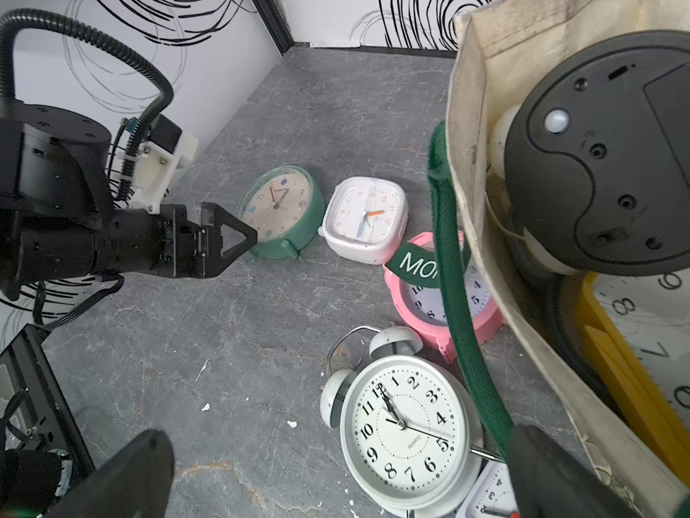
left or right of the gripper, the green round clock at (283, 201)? left
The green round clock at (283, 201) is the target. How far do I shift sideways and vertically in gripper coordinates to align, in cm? 8.0 cm to the left; 8.9 cm down
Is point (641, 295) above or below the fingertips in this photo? above
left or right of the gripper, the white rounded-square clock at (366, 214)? right
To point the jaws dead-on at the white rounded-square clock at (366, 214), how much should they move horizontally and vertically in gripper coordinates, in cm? 2.8 cm to the right; 7.7 cm down
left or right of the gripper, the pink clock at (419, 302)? right
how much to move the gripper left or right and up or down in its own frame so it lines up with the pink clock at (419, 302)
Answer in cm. 7.7 cm to the right; 12.1 cm down
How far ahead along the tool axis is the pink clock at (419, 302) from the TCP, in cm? 22.8 cm
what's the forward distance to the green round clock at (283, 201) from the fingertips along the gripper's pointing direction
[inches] 15.7 in
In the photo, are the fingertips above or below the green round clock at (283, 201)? below
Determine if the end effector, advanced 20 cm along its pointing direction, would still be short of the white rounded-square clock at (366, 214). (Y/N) Y
